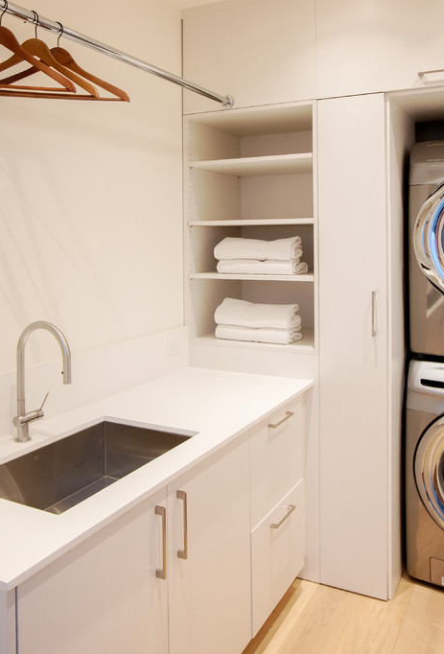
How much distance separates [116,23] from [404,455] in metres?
2.05

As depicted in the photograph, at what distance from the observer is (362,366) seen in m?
2.17

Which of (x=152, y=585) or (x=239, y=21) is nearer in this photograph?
(x=152, y=585)

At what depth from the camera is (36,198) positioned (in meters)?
1.82

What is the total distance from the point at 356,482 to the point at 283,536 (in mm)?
362

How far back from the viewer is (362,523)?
2.24m

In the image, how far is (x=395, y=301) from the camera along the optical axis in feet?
7.14

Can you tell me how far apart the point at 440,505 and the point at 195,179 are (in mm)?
1729

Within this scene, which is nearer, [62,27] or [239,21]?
[62,27]

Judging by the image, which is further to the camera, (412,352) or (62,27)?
(412,352)

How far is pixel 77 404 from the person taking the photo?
78.3 inches

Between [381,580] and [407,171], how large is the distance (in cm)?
167

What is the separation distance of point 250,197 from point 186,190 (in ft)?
1.47

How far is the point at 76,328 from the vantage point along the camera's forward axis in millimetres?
2009

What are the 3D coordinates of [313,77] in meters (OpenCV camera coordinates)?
(0.36, -0.98, 2.16)

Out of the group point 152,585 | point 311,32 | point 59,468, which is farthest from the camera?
point 311,32

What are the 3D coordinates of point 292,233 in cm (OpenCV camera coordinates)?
(35, -47, 276)

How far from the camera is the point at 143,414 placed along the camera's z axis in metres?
1.90

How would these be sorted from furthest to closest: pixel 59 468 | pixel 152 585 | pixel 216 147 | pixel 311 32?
pixel 216 147 → pixel 311 32 → pixel 59 468 → pixel 152 585

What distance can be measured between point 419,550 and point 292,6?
226 centimetres

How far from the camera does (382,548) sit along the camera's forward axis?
7.26ft

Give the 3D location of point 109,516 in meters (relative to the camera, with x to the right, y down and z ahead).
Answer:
(-0.24, 0.40, 1.23)

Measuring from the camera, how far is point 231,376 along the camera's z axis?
239 centimetres
